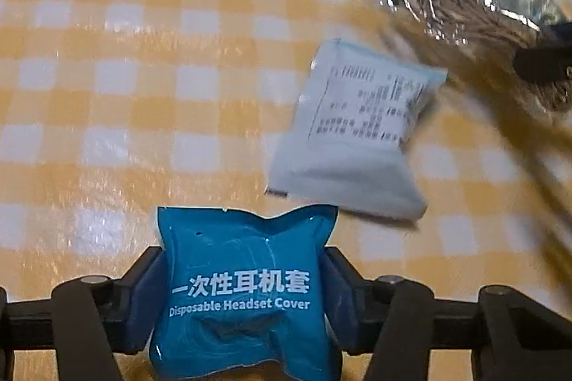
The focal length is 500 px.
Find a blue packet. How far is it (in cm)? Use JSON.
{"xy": [245, 283], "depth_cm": 14.0}
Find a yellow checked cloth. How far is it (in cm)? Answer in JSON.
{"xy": [91, 41], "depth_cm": 24.3}
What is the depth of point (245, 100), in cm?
23.7
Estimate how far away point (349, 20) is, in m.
0.281
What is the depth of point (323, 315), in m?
0.132
